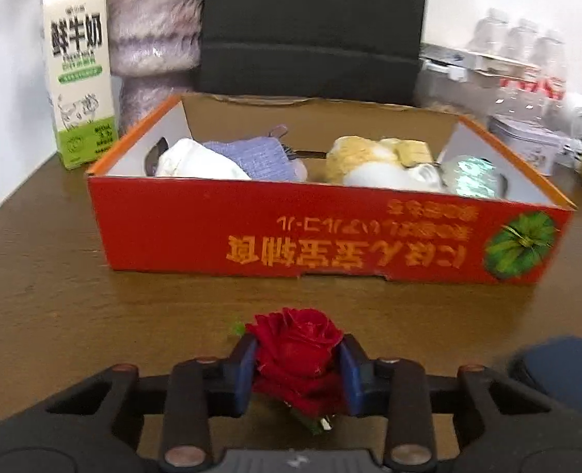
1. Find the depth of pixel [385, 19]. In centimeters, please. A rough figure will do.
About 37cm.
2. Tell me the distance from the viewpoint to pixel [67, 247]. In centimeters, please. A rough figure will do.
About 26cm.
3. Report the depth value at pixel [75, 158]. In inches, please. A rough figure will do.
About 15in.
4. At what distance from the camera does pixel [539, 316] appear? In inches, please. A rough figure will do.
About 9in.
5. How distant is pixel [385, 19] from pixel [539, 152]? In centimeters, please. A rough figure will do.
About 28cm.
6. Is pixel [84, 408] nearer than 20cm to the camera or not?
Yes.
